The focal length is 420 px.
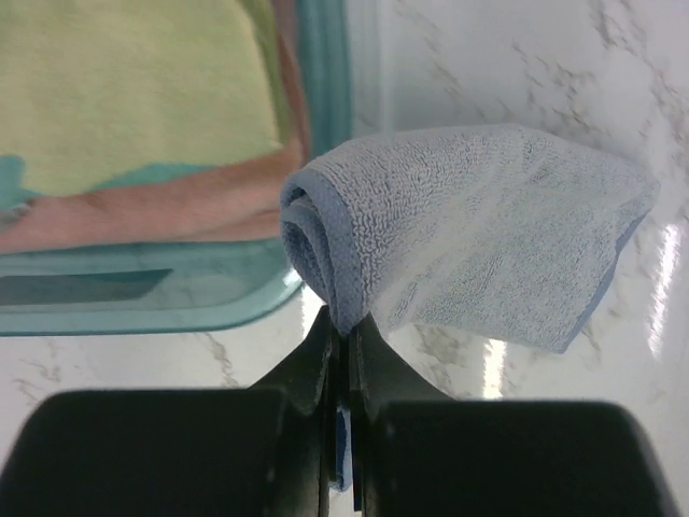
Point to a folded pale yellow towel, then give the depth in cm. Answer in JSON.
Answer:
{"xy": [129, 97], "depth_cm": 23.3}

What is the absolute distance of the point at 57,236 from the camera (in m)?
0.28

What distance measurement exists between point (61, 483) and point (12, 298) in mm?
294

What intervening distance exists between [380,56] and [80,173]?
19.5 cm

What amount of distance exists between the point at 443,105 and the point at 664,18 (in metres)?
0.14

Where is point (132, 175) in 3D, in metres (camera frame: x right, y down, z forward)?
(-0.128, -0.050, 0.246)

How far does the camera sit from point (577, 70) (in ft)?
0.84

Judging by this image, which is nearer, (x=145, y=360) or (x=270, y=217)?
(x=270, y=217)

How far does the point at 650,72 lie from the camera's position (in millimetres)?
253

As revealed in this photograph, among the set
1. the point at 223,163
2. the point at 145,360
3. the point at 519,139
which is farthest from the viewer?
the point at 145,360

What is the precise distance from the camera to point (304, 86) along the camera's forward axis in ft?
0.87

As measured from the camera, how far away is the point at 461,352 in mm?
303

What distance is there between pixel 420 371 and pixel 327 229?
220 mm

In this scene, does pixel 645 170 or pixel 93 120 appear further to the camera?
pixel 645 170

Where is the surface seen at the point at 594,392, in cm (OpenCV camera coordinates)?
(17.5, 9.5, 30.0)

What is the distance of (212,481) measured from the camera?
0.03 meters

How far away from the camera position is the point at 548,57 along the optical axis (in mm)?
256

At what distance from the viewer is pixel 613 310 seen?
0.940 feet

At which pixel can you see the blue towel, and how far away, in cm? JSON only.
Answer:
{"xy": [474, 232], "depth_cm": 22.3}

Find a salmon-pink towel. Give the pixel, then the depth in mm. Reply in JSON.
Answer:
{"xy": [162, 205], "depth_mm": 262}
